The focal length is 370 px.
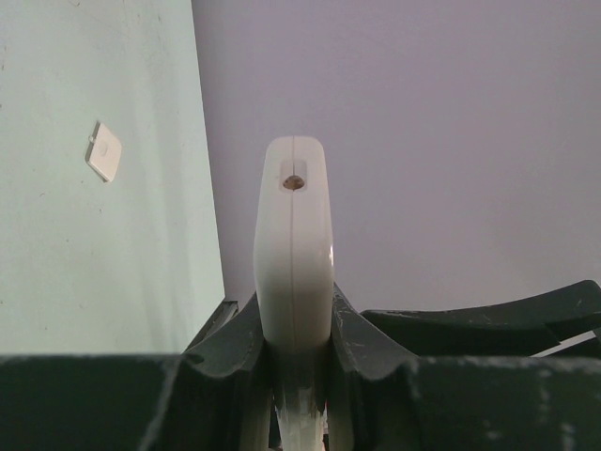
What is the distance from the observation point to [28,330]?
245 mm

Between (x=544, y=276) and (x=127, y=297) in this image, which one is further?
(x=544, y=276)

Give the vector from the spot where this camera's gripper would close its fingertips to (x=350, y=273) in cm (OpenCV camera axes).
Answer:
(10.4, 8.1, 65.3)

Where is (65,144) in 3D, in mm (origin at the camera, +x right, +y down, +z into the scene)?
(-193, -68, 295)

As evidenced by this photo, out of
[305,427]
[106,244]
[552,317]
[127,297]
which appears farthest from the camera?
[127,297]

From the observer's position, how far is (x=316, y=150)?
0.10 meters

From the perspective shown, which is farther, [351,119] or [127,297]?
[351,119]

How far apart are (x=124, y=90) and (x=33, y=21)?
12.6 cm

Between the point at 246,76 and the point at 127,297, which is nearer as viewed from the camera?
the point at 127,297

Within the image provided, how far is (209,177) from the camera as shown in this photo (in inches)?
27.79

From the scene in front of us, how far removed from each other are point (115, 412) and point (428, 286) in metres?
0.83

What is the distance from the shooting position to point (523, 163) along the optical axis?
75.1 cm

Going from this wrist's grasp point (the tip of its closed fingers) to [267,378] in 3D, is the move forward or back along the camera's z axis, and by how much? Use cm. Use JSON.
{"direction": "back", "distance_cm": 5.2}

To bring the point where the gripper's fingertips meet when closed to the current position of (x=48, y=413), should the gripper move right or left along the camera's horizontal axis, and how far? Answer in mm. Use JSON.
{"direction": "left", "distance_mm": 19}

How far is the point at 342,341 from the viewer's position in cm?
8.8

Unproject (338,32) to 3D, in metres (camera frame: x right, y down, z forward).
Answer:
(0.069, -0.389, 0.724)

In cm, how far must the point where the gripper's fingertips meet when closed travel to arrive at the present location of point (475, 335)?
10.3

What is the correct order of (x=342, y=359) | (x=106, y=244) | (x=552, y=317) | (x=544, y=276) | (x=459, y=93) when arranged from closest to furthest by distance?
(x=342, y=359) → (x=552, y=317) → (x=106, y=244) → (x=459, y=93) → (x=544, y=276)

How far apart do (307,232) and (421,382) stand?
0.144 feet

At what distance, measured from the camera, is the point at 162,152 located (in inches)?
19.23

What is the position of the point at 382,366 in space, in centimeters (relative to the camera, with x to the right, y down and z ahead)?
(1.5, 2.7, 7.1)

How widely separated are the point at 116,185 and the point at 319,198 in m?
0.34

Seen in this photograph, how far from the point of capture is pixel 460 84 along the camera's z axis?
731 millimetres

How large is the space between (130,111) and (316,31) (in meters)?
0.47

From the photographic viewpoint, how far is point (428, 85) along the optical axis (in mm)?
733

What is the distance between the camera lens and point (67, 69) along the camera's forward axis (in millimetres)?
304

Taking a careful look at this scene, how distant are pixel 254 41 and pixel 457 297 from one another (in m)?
0.69
